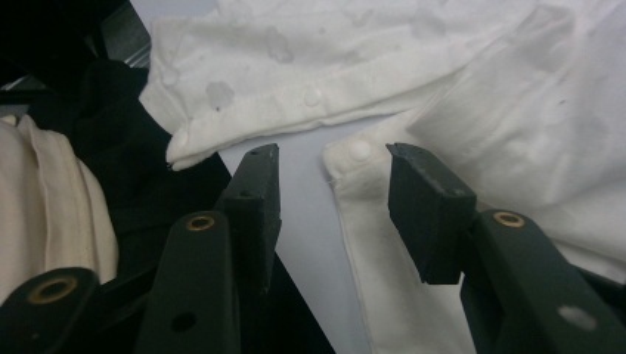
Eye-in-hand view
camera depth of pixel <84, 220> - 186 mm.
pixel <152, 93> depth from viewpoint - 180 mm.
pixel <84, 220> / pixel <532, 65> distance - 234 mm.
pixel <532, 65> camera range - 116 mm.
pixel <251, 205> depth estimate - 75 mm.
